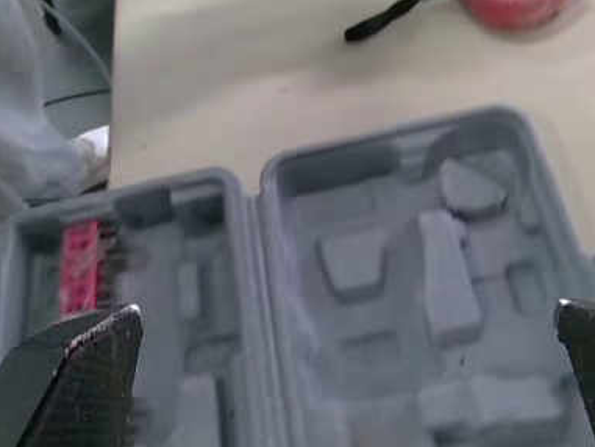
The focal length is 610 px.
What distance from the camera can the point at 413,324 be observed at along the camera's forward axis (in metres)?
0.24

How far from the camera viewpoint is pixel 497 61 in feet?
1.01

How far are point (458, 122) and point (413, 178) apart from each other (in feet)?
0.10

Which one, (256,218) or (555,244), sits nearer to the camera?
(555,244)

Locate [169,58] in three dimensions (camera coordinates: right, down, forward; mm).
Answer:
(-72, -93, 352)

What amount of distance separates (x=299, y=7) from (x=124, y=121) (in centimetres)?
11.6

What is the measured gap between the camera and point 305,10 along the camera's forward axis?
1.147ft

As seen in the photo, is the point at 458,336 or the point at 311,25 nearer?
the point at 458,336

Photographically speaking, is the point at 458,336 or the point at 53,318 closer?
the point at 458,336

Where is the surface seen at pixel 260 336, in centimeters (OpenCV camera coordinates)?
(-1.5, 4.4, 23.6)

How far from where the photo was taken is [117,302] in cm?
26.9

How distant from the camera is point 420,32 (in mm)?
327

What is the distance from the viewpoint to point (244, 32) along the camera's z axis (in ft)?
1.15

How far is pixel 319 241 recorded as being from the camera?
0.27m

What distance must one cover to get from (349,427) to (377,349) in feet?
0.11

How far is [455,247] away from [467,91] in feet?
0.31

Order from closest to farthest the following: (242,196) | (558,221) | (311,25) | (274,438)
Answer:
(274,438), (558,221), (242,196), (311,25)

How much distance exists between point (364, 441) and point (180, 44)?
24.5cm

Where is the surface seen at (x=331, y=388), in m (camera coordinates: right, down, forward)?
(0.013, 0.065, 0.236)

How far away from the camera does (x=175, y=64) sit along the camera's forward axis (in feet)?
1.14

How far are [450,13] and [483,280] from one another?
15.8 centimetres

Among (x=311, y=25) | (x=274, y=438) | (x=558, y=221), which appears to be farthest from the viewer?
(x=311, y=25)

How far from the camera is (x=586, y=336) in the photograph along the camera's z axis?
3.52 inches
